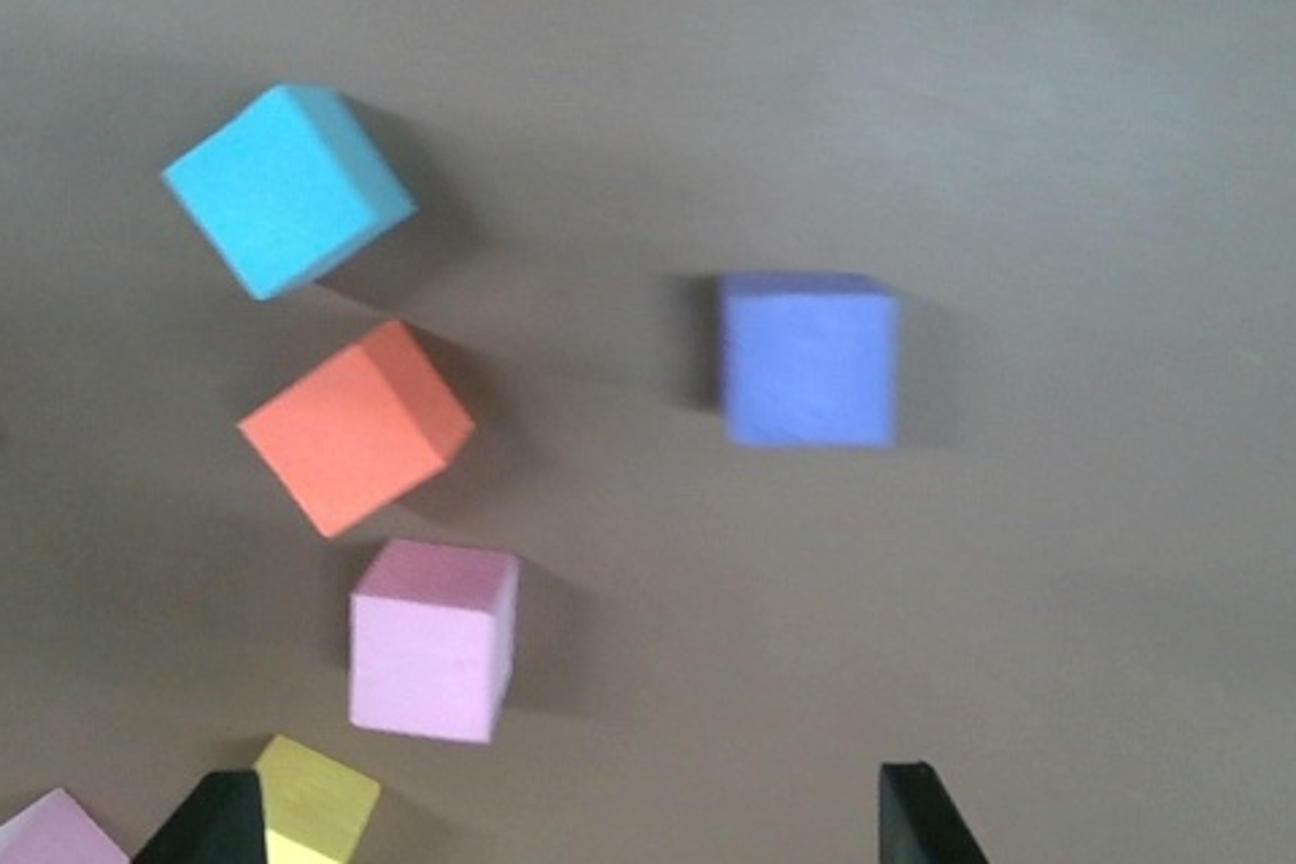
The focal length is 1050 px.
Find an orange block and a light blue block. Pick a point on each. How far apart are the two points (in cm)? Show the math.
Orange block: at (371, 422), depth ~ 41.2 cm
Light blue block: at (287, 190), depth ~ 39.4 cm
Offset in the image plane ~ 9.2 cm
Depth offset = 41.2 - 39.4 = 1.8 cm
Total distance = sqrt(offset in the image plane**2 + depth offset**2) = sqrt(9.2**2 + 1.8**2) = 9.4 cm
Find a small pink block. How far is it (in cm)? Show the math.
Location: (436, 608)
Opposite edges: (423, 735), (439, 546)
Size in pixels = sqrt((439 - 423)**2 + (735 - 546)**2) = 190 px
Actual size ~ 8.2 cm
Distance from the camera = focal length * actual size / size in pixels = 1050 * 8.2 / 190 = 45.3 cm
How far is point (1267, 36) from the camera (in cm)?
41.1
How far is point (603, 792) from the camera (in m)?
0.518
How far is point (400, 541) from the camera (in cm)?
48.7
